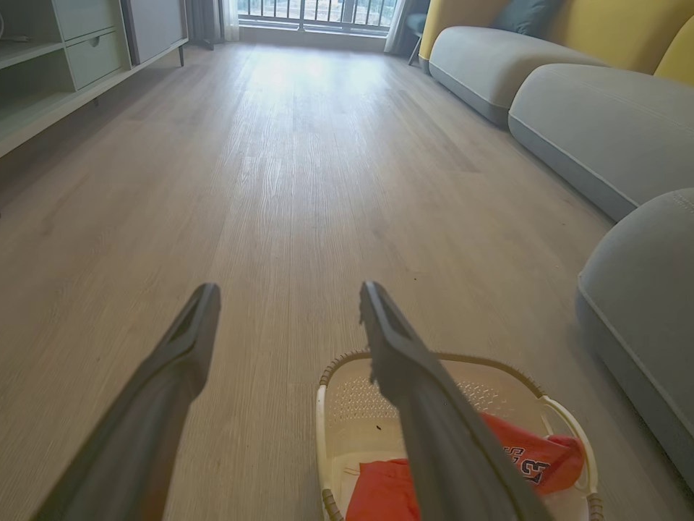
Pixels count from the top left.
The point at (x=536, y=168) appears at a camera distance of 1.52 meters.
Between the point at (x=437, y=200) and the point at (x=255, y=331), the greater distance from the camera belongs to the point at (x=437, y=200).
The distance from the camera to the point at (x=454, y=229) is 1.07 meters.
In this image, the depth of the point at (x=243, y=23) is roughly 3.11 meters.
The z-distance from the camera to the point at (x=519, y=79) is 1.72 meters.
